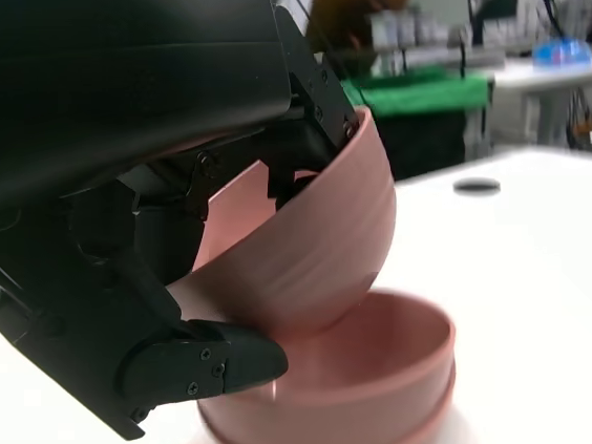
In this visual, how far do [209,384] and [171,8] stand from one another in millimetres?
86

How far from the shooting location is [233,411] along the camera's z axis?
0.538ft

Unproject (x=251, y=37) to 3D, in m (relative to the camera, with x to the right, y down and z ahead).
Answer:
(-0.009, -0.038, 0.085)

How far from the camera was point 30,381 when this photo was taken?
309 millimetres

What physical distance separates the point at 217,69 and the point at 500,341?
272 mm

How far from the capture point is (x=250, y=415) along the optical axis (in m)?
0.159

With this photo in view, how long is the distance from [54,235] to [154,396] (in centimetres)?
4.3

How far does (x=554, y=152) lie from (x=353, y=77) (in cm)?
55.5

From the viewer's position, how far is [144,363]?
3.60 inches

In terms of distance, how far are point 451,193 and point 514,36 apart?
104.92 inches

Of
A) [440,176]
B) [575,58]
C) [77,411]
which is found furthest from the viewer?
[575,58]

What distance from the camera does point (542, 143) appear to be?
1.252m

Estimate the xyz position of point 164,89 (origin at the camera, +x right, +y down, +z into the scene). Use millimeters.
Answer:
(-22, -22, 70)

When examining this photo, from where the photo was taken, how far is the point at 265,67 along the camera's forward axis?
0.088m

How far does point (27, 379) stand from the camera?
1.024 feet

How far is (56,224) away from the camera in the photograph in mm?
78

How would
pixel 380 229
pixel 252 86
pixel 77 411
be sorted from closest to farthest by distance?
pixel 252 86, pixel 380 229, pixel 77 411

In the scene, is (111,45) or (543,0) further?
(543,0)

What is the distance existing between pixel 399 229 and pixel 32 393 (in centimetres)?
37.4

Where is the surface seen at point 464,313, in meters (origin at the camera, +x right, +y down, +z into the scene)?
(0.127, 0.069, 0.312)

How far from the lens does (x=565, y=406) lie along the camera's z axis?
22.1 cm

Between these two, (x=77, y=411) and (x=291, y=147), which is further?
(x=77, y=411)
